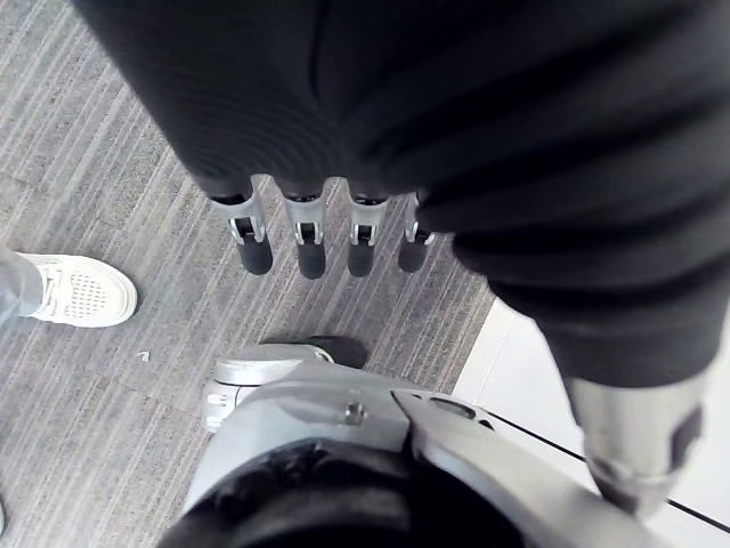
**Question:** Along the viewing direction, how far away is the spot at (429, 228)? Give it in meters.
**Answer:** 0.087

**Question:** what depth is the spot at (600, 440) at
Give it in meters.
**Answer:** 0.087

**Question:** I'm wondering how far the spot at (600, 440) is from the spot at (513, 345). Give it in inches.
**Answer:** 17.6

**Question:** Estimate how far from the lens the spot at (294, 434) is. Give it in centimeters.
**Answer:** 7.8

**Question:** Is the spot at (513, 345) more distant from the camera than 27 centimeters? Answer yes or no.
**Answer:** yes

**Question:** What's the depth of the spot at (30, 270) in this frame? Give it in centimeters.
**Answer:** 46.2

